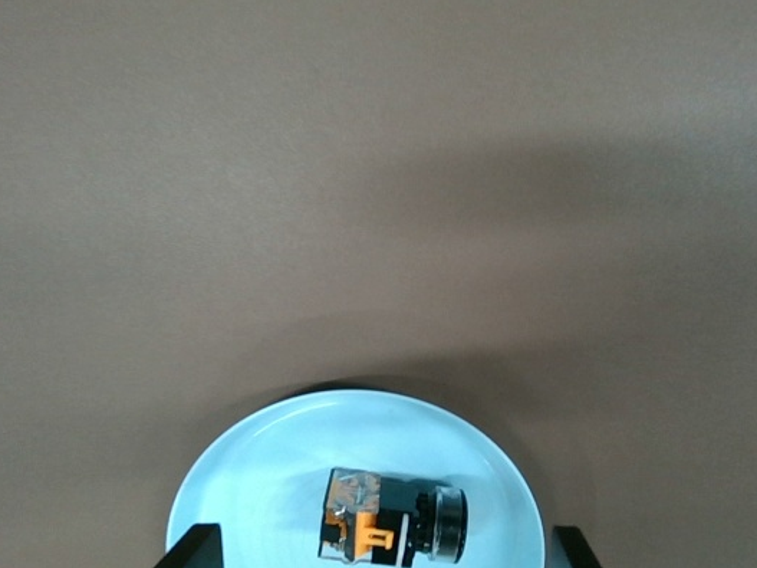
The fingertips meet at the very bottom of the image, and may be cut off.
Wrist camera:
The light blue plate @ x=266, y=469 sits 10.7 in from the camera.
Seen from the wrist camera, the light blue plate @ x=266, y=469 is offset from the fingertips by 2.6 in left.
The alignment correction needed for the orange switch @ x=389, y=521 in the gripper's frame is 0.1 in left and 0.9 in down.
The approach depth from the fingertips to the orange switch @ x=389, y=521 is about 3.2 in.
